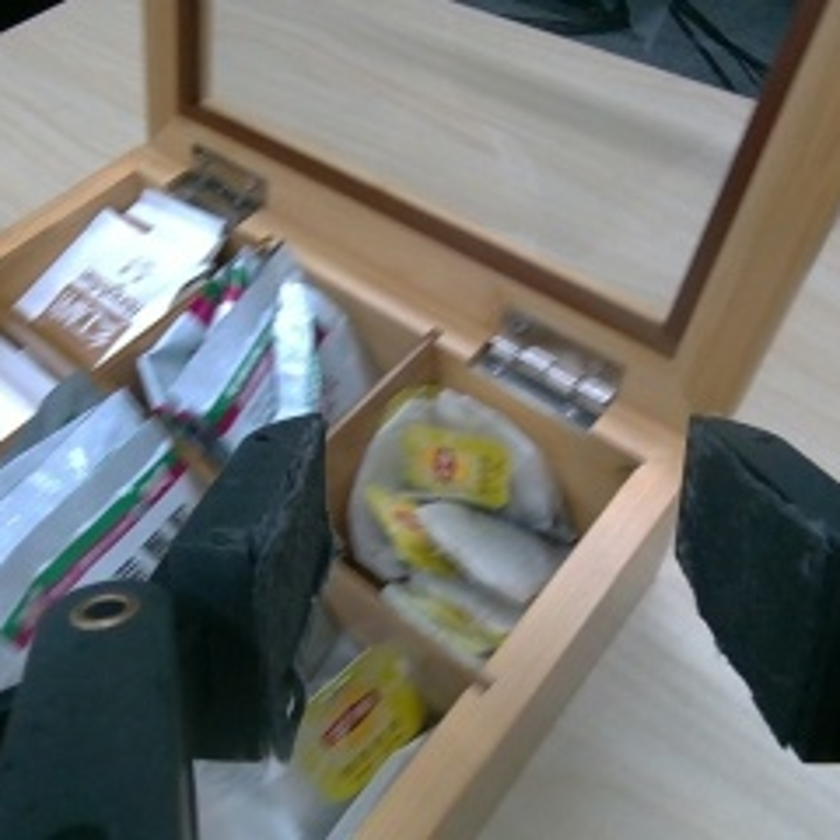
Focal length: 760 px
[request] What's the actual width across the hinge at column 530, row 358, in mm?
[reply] It's about 17 millimetres across.
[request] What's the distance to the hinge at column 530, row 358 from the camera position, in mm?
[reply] Looks like 209 millimetres.
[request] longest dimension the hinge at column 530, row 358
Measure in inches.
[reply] I'd put the hinge at column 530, row 358 at 1.4 inches.
